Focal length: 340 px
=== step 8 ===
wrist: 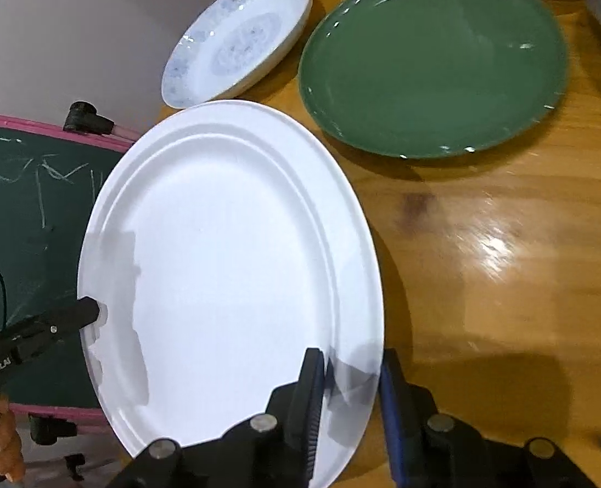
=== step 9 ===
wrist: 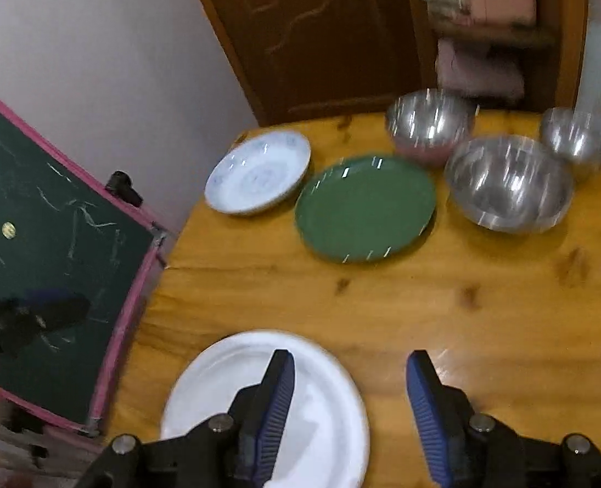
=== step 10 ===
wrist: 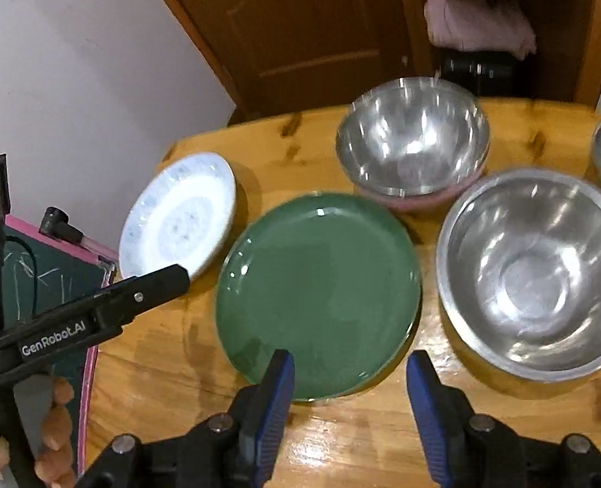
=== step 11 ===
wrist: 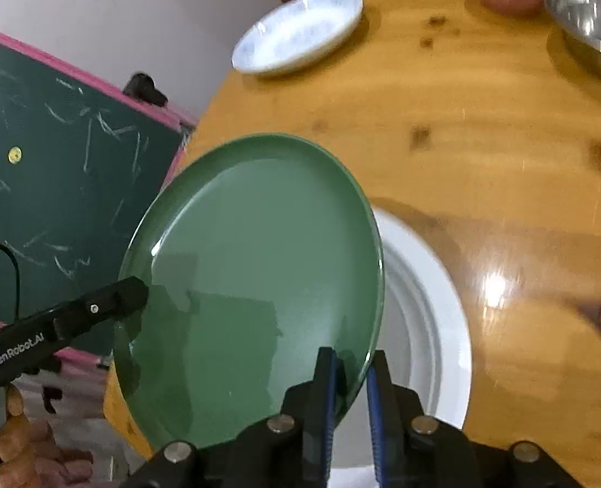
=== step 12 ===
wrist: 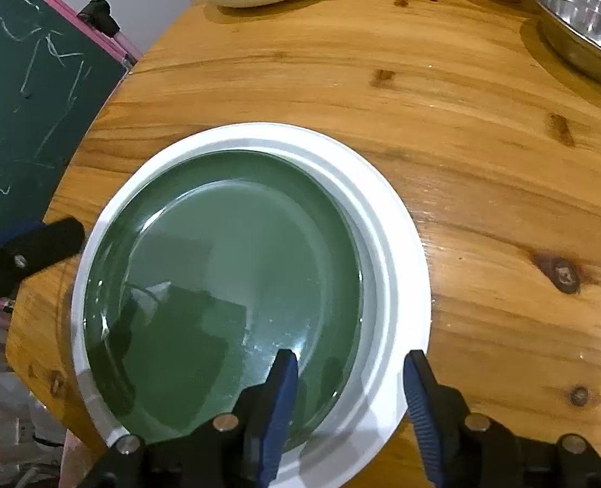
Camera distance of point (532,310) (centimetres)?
14.4 cm

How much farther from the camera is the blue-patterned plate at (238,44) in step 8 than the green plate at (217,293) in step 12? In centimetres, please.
11.2 cm

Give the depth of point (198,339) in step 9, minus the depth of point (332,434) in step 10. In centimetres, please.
17.2 cm

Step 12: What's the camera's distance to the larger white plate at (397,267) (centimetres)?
15.0 cm

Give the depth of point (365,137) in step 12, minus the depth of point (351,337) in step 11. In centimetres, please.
8.0 cm

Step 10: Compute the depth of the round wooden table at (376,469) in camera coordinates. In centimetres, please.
19.7 cm

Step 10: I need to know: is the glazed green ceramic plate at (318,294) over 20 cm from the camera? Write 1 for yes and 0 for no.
1

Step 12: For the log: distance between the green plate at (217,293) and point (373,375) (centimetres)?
9.2 cm

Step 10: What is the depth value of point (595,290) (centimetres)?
16.6 cm

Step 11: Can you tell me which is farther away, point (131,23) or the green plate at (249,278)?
point (131,23)

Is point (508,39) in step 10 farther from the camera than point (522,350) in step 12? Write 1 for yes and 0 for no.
1

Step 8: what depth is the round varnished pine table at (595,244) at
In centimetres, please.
12.0 cm

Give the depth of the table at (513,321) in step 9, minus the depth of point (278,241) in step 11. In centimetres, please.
11.0 cm

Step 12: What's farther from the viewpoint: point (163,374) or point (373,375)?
point (163,374)

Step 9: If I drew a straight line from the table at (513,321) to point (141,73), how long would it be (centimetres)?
126.9 cm

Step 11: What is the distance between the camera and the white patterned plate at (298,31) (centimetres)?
38.3 cm

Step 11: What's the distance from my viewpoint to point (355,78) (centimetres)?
29.7 cm

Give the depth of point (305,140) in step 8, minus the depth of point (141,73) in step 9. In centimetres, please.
-86.3 cm

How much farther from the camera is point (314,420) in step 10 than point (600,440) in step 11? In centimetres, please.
13.4 cm

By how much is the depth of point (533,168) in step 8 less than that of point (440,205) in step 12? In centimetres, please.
3.2 cm

